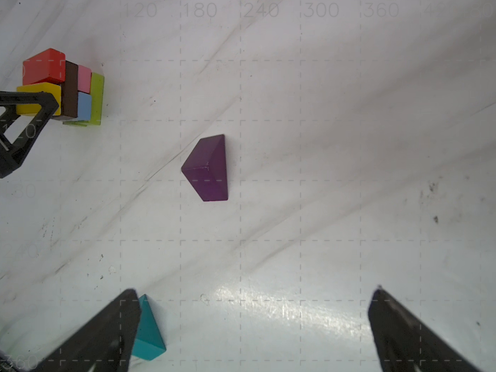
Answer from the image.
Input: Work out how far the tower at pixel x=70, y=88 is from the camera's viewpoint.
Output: about 27 centimetres
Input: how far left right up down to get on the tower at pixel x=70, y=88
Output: 21 centimetres to the left, then 4 centimetres up
